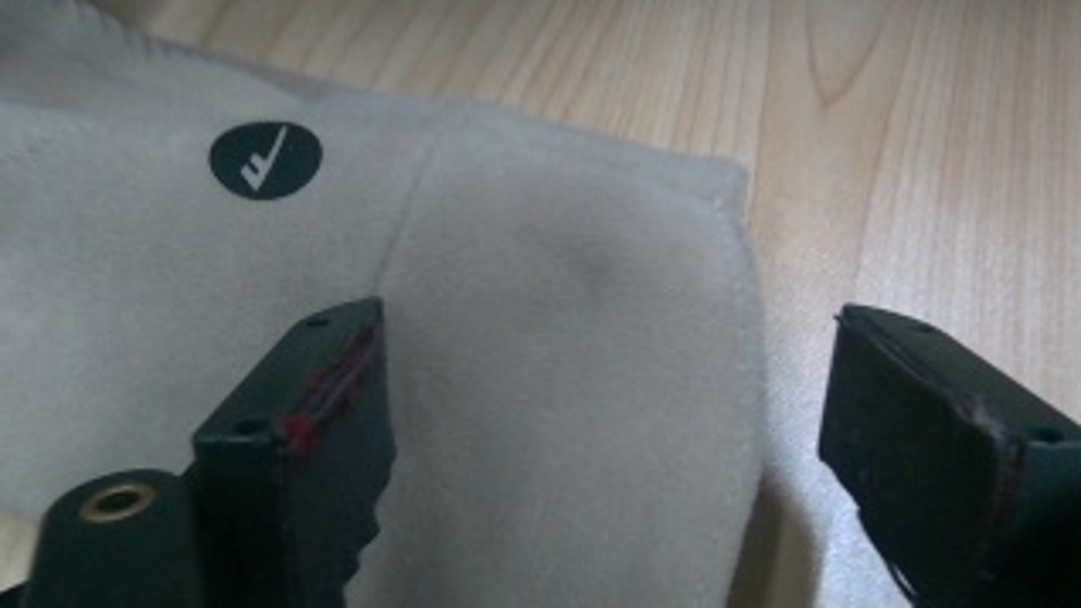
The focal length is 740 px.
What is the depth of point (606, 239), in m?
0.102
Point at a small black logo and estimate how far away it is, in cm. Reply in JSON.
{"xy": [263, 151], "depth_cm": 10.4}
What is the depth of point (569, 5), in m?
0.157
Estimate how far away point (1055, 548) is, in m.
0.067
